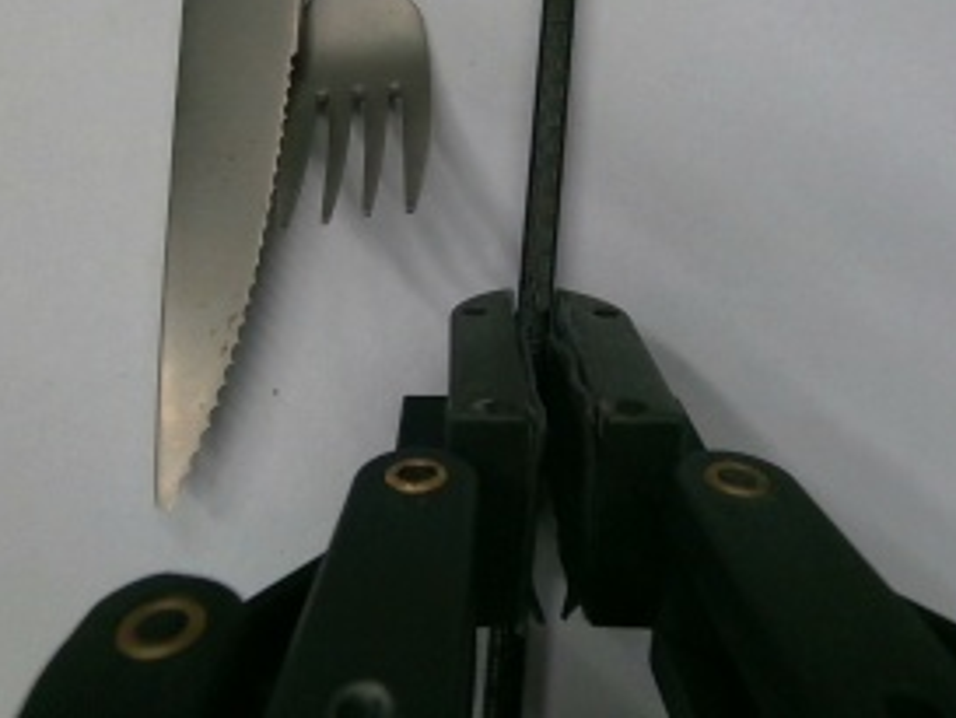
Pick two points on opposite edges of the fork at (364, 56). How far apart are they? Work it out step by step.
Physical size ≈ 2.0 cm
Edges: (303, 48), (428, 66)
Apparent size = √((428 − 303)² + (66 − 48)²) = 126 px
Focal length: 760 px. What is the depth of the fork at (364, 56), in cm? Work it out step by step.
Depth = focal length × physical size / apparent size = 760 × 2.0 / 126 = 12.1 cm
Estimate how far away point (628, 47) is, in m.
0.125
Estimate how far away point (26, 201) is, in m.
0.120
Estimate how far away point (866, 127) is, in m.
0.119
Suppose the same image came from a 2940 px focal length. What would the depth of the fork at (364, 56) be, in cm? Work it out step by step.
Depth = focal length × physical size / apparent size = 2940 × 2.0 / 126 = 46.7 cm
